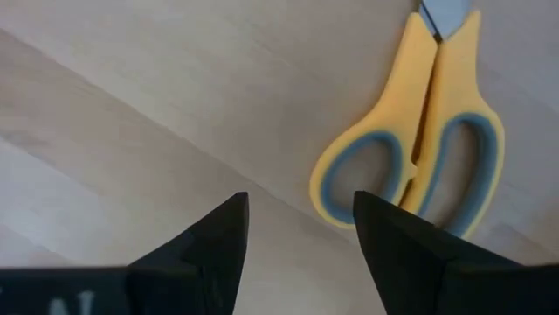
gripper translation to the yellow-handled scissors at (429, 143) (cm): 5.1 right, 2.0 up, 1.4 forward
